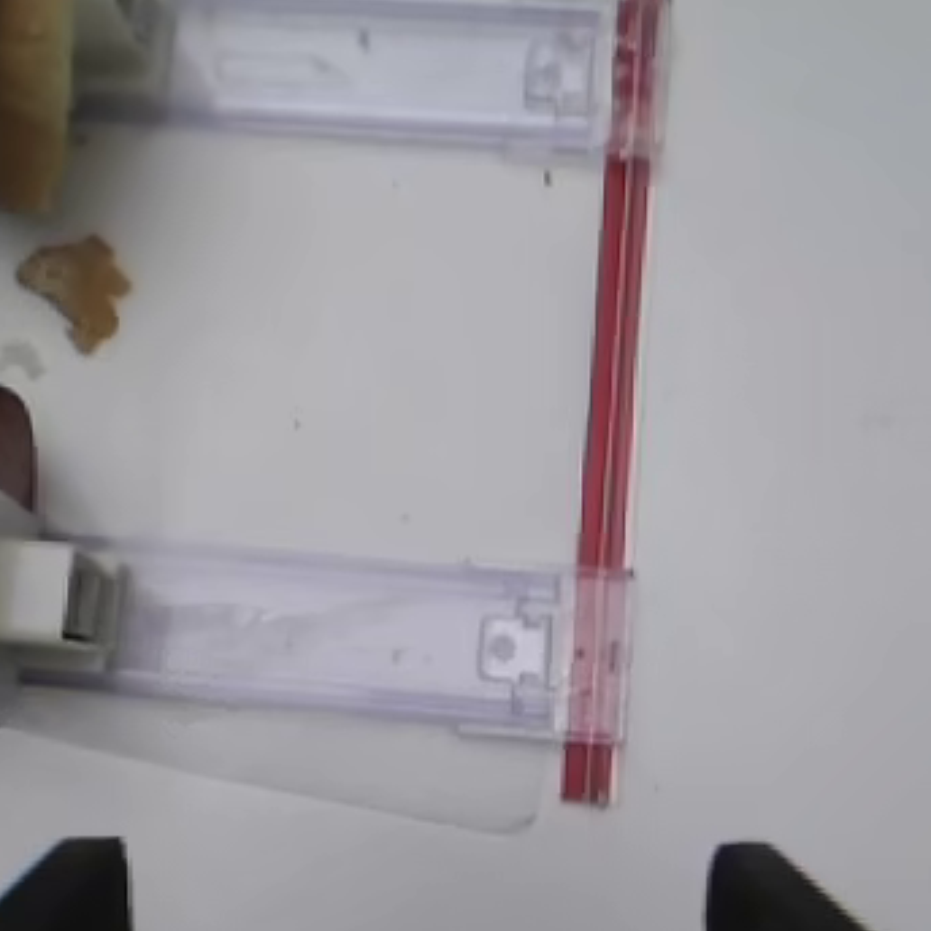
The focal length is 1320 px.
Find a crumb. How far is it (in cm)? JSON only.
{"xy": [79, 280], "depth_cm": 30.2}
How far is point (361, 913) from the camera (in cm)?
28.1
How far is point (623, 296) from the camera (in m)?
0.297
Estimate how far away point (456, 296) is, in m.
0.299
